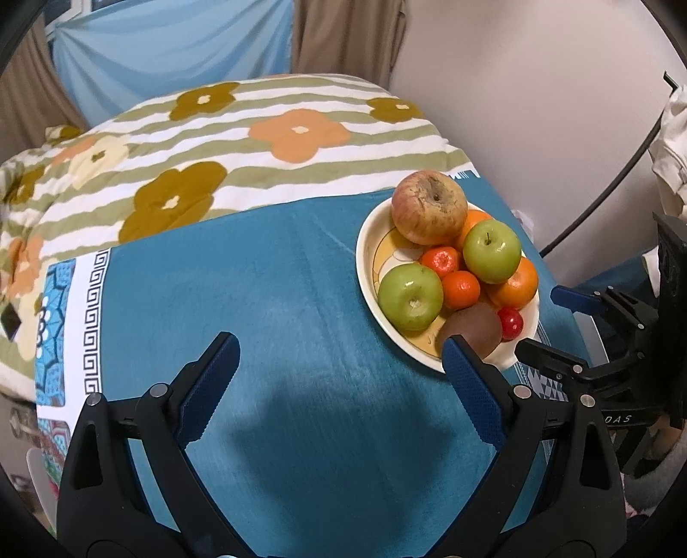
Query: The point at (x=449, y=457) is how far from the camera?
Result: 16.0 cm
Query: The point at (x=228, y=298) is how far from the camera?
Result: 21.5 cm
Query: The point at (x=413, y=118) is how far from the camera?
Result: 77.6 cm
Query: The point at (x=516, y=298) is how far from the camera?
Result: 20.7 cm
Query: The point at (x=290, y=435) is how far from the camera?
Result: 16.2 cm
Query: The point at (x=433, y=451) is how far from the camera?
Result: 16.3 cm
